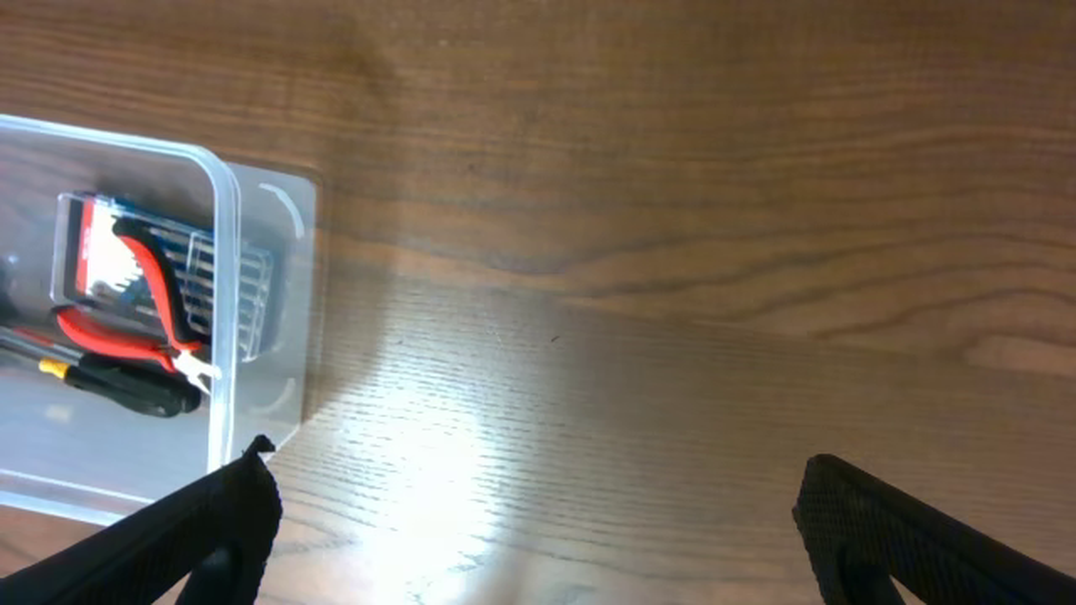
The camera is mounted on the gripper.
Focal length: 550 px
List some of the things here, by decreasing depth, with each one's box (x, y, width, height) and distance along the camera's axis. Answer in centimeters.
- clear plastic bin: [0, 116, 316, 408]; 37.8 cm
- clear plastic case: [50, 192, 226, 169]; 33.8 cm
- black yellow screwdriver: [0, 328, 202, 90]; 33.2 cm
- red pliers: [55, 217, 167, 176]; 31.9 cm

